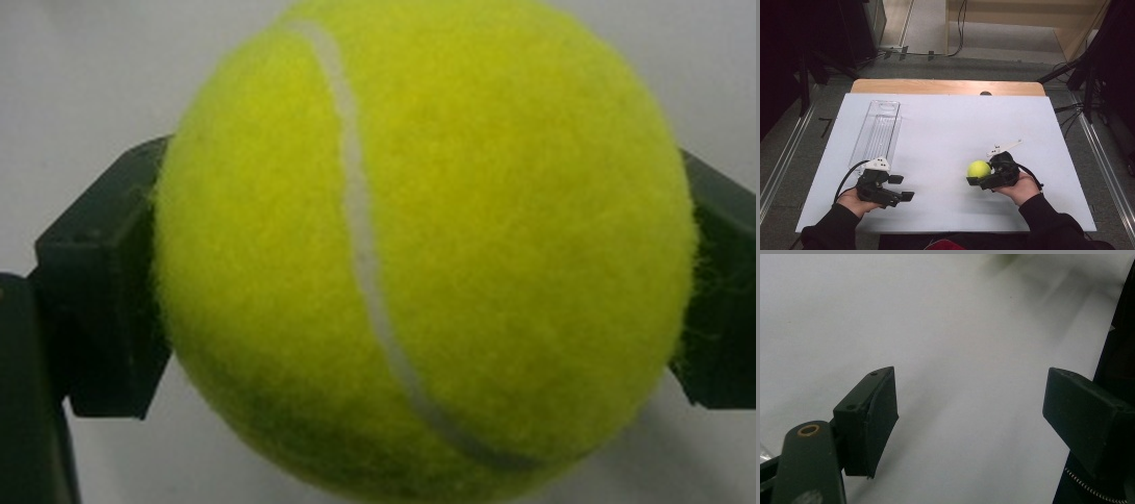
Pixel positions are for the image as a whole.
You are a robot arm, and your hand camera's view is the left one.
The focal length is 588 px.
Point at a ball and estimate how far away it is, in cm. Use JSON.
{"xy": [419, 235], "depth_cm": 5.6}
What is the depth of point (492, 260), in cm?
5.7
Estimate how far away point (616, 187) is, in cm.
6.1
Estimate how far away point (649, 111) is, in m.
0.067
